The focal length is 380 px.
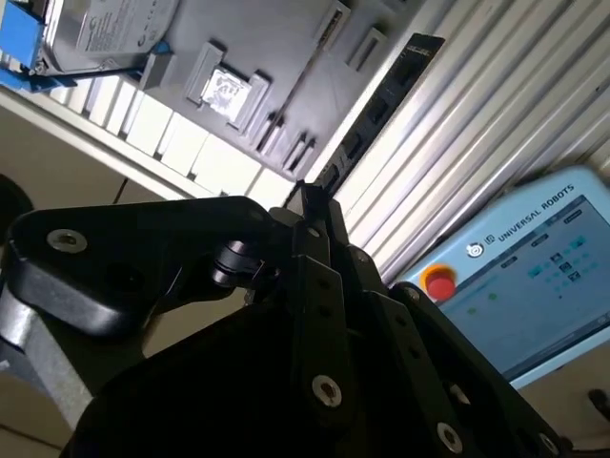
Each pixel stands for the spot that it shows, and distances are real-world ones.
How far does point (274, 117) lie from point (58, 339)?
31.7 cm

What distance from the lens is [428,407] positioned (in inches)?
2.60

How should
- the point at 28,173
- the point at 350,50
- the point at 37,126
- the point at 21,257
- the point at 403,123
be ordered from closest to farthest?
the point at 21,257
the point at 350,50
the point at 403,123
the point at 37,126
the point at 28,173

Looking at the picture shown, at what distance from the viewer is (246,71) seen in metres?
0.342

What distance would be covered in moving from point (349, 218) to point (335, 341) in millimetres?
341

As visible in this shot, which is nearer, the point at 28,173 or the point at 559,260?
the point at 559,260

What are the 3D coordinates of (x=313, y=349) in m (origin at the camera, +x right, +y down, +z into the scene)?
(0.002, 0.022, 0.069)

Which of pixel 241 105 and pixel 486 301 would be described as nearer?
pixel 241 105

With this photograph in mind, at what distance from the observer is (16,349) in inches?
2.91

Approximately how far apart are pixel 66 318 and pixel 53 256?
11 millimetres

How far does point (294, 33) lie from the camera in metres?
0.326

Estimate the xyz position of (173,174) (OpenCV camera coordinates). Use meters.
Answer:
(-0.139, -0.058, 0.401)

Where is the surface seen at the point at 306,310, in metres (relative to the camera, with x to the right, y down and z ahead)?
(0.001, 0.017, 0.079)

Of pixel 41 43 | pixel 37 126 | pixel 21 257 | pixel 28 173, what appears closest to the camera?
pixel 21 257

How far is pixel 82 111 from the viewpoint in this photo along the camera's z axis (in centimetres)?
37.6

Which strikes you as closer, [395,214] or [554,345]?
[395,214]

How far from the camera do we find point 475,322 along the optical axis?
430mm

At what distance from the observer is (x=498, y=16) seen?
1.034ft

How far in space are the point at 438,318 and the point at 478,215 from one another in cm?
30.1

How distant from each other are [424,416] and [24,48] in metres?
0.254

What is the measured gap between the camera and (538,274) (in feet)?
1.300

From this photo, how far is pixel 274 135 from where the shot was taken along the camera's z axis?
36.3 cm

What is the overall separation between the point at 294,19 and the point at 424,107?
0.142 m
